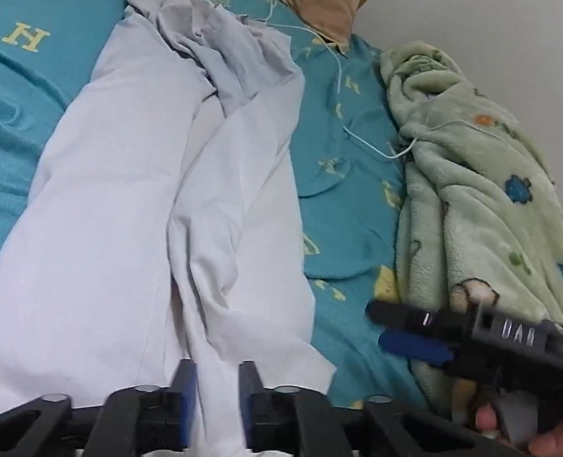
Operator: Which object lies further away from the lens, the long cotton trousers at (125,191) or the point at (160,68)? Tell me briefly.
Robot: I think the point at (160,68).
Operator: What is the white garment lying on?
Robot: The white garment is lying on a teal sheet with yellow markings.
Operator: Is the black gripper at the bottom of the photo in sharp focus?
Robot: No, it looks blurry
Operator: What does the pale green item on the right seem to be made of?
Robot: Soft, fuzzy fleece or plush fabric
